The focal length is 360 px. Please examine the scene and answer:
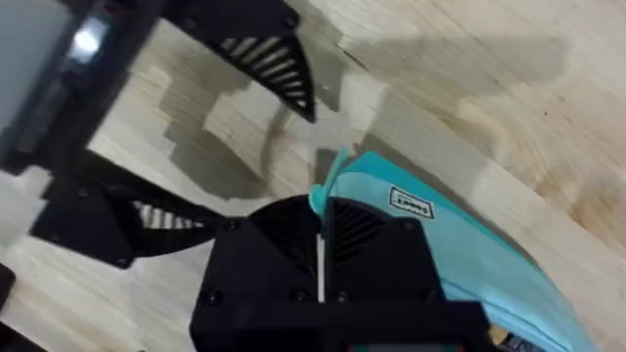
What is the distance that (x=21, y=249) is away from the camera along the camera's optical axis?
369 mm

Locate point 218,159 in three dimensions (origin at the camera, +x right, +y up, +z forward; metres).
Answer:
(-0.087, 0.010, 0.317)

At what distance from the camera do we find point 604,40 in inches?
10.11

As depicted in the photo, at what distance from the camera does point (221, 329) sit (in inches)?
4.39

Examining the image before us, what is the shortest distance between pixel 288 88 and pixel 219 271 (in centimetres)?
10.4

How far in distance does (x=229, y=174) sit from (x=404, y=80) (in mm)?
169

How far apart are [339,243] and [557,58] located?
228mm

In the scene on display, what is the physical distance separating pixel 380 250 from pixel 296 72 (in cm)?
10.0

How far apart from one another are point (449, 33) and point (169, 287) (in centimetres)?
34.4

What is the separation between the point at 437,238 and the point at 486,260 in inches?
1.41

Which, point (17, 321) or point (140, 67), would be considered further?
point (17, 321)

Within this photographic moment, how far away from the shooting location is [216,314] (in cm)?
11.8

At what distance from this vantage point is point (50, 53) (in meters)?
0.13

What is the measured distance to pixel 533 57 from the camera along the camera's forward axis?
0.27m

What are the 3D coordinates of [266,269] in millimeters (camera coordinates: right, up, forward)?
(-20, -38, 139)

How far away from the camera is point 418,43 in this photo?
272mm

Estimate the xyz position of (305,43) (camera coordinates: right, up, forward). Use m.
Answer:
(-0.009, 0.101, 0.282)

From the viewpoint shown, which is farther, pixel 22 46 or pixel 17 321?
pixel 17 321

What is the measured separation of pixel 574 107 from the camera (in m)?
0.27

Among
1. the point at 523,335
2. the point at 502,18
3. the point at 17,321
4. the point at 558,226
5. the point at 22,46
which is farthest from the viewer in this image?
the point at 17,321

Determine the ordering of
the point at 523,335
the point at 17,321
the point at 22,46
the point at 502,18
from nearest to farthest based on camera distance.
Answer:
the point at 22,46 → the point at 523,335 → the point at 502,18 → the point at 17,321

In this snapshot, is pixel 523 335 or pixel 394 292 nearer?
pixel 394 292

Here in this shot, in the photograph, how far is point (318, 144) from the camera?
0.991 feet
